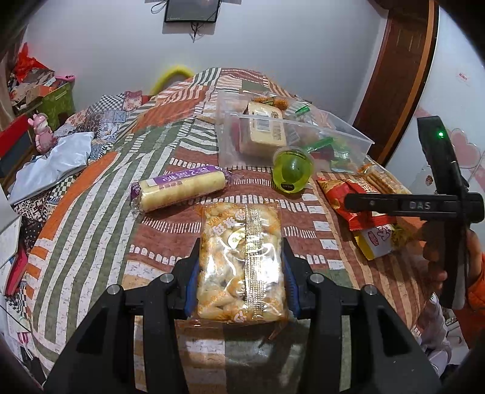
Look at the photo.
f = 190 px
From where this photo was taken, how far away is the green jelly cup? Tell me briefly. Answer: Somewhere near 206mm.
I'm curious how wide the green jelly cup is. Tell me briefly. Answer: 53mm wide.
